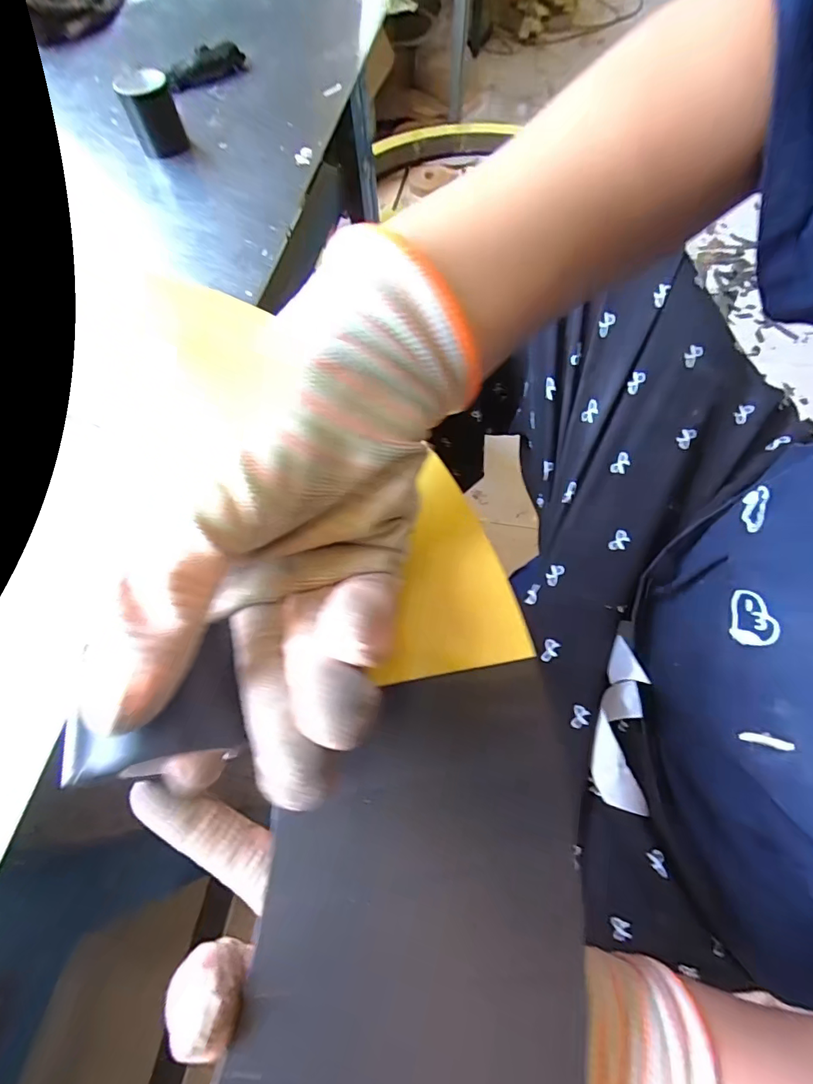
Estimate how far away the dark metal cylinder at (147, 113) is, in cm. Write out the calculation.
Edge pixels: (135, 70), (167, 158)
Real size ≈ 7.4 cm
Size in the image = √((167 − 135)² + (158 − 70)²) = 94 px
Focal length ≈ 460 px
Depth = focal length × real size ÷ size in the image = 460 × 7.4 ÷ 94 = 36.2 cm
